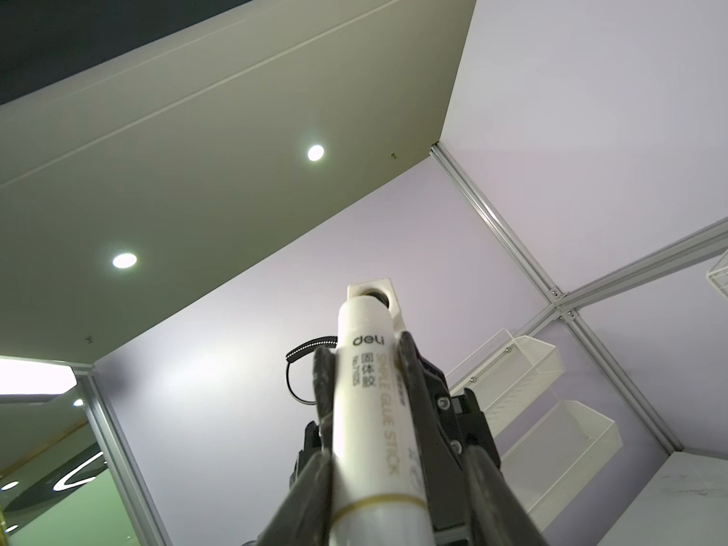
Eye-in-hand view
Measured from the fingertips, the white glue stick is 3cm away.
